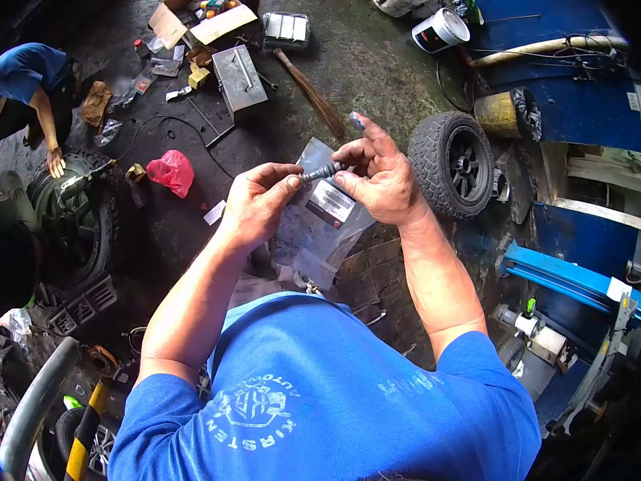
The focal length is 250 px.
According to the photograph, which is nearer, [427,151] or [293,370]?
[293,370]

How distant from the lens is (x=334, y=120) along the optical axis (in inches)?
50.50

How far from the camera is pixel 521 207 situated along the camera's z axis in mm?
2013

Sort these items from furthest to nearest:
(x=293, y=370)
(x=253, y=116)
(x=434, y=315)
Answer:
1. (x=253, y=116)
2. (x=434, y=315)
3. (x=293, y=370)

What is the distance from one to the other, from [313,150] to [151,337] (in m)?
0.333

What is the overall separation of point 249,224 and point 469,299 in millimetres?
321

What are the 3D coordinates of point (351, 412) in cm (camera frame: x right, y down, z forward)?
(2.8, 14.9, 17.6)

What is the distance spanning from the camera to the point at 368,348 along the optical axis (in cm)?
27.0

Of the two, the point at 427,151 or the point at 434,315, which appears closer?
the point at 434,315

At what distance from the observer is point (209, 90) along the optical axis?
1.006 meters

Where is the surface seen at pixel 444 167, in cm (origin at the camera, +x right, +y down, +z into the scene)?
(74.6, -44.6, 130.4)

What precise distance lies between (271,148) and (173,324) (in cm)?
112.8

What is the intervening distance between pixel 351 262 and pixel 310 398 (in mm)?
1293

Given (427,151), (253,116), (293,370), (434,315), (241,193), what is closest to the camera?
(293,370)

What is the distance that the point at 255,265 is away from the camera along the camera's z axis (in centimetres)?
121.8

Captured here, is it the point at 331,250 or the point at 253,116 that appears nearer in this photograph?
the point at 331,250

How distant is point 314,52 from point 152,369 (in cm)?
158.8

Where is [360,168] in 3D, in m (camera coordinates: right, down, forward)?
(0.054, -0.097, 0.319)

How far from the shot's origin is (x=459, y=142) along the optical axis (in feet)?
4.548

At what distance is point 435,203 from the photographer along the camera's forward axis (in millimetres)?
1433

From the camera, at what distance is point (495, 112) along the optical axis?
1.470m

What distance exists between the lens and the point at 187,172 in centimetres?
97.9

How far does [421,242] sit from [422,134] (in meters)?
1.354
